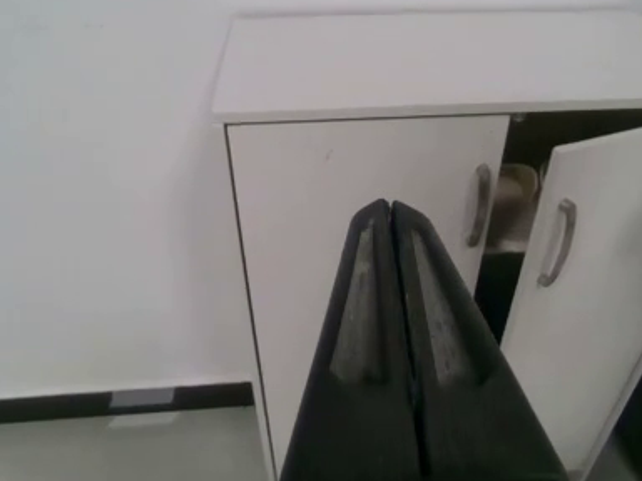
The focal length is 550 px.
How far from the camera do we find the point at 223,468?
1020 millimetres

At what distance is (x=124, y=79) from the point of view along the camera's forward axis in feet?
2.341

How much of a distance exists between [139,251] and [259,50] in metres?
0.427

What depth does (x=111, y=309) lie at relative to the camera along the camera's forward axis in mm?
952

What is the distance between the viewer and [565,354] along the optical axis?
70.0 cm

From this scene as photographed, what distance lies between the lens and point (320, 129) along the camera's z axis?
488 mm

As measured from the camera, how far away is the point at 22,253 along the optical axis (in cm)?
86.3

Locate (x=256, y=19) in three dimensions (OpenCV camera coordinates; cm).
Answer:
(-7.9, -27.5, 67.8)

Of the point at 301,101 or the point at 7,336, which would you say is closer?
the point at 301,101

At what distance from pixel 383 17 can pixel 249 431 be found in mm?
798

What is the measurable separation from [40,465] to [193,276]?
19.07 inches

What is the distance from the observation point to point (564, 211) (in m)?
0.542

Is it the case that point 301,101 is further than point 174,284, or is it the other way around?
point 174,284

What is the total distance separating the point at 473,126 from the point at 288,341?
33.1 cm

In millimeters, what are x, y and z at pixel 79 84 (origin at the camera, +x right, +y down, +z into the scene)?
(-310, -201, 712)

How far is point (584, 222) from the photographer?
1.828 feet

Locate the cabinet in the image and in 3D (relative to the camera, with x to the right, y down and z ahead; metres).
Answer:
(482, 60), at (0.168, -0.187, 0.557)

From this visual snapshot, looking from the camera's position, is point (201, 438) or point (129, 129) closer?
point (129, 129)
